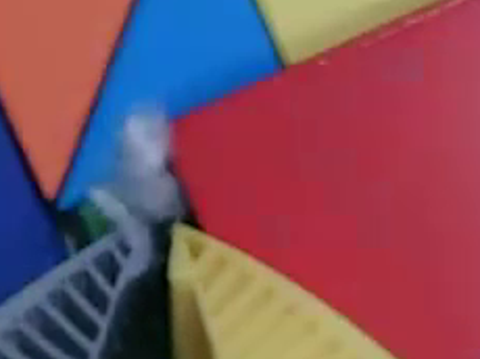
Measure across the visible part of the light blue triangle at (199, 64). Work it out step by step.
True size ≈ 1.7 cm
Edge pixels: (124, 35), (246, 83)
Size in the image = √((246 - 124)² + (83 - 35)²) = 131 px
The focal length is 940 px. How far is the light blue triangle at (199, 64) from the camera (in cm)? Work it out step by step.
Depth = focal length × true size / size in the image = 940 × 1.7 / 131 = 12.2 cm
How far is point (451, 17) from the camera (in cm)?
11.9
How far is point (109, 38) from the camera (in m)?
0.122
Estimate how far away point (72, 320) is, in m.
0.105
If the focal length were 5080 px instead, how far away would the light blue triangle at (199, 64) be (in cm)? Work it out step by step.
Depth = focal length × true size / size in the image = 5080 × 1.7 / 131 = 65.9 cm
